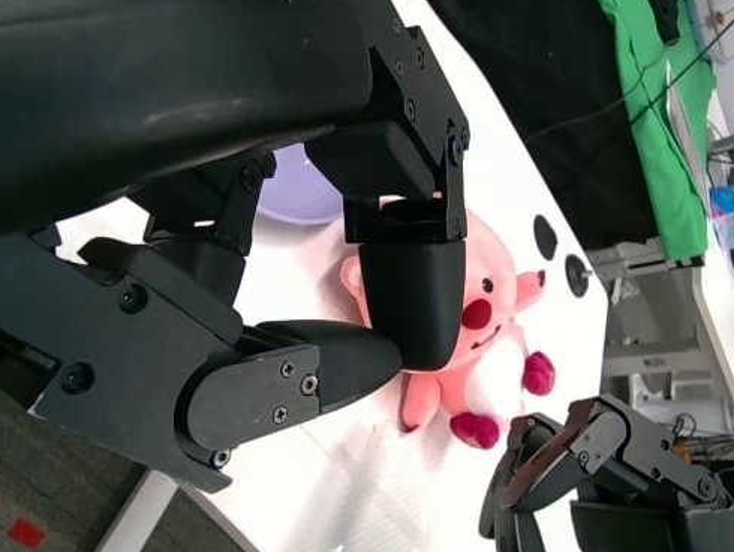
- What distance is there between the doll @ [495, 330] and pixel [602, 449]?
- approx. 167 mm
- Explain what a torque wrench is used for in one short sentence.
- It tightens a bolt or nut to a specific, controlled torque.
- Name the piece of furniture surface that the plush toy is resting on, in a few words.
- On a white tabletop.
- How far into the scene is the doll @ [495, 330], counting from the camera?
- approx. 417 mm
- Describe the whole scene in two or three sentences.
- Black robotic gripper fingers reach over a white table where a pink plush toy with a dark pink nose is lying, with a purple bowl partly hidden behind the gripper. Another black mechanical gripper is visible at the lower right. Black and green fabric, cables and other workspace clutter appear in the background.
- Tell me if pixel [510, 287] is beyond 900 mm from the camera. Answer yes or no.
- no
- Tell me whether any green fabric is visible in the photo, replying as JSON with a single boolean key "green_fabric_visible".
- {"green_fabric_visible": true}
